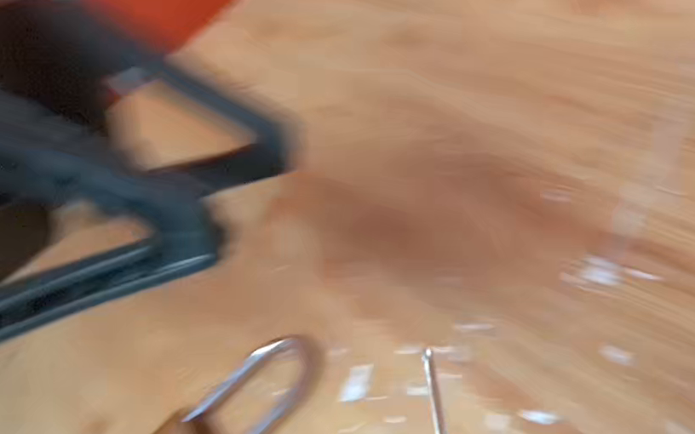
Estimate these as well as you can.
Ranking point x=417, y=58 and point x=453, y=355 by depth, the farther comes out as point x=417, y=58.
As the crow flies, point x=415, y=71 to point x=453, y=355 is 24.7 cm.
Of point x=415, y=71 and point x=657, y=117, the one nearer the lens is point x=657, y=117.
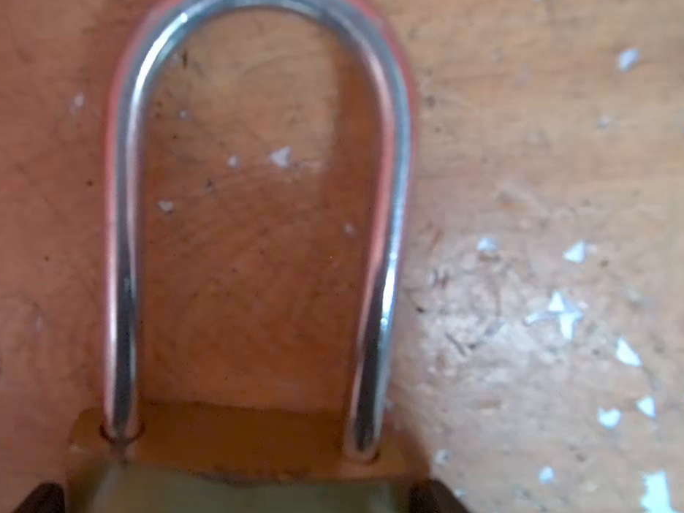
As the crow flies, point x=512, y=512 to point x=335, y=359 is 4.8 cm.
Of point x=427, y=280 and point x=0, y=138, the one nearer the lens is point x=0, y=138.
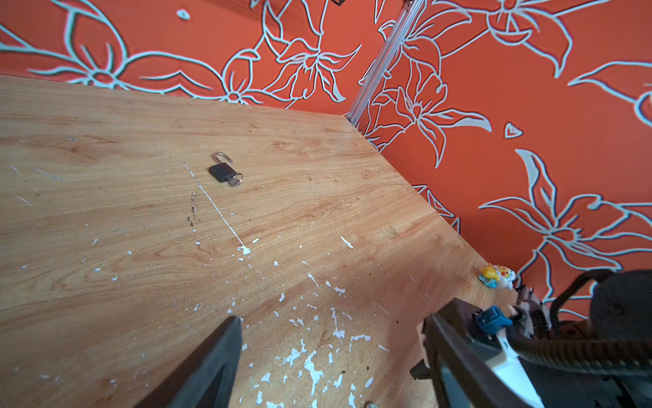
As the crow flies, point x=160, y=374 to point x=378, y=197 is 47.6 cm.
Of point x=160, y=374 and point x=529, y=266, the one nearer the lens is point x=160, y=374.
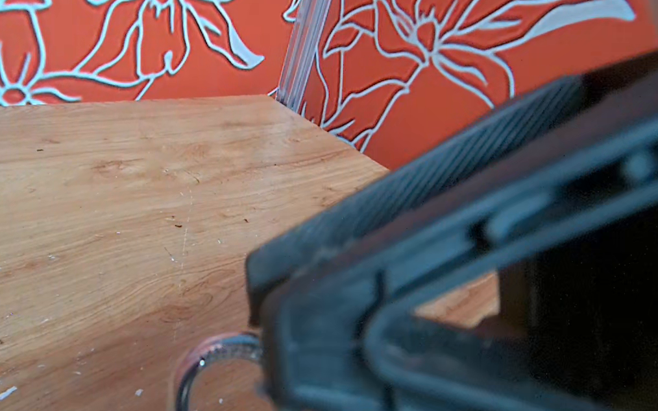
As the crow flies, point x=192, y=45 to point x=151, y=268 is 41.5 cm.
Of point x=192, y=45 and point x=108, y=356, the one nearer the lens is point x=108, y=356.
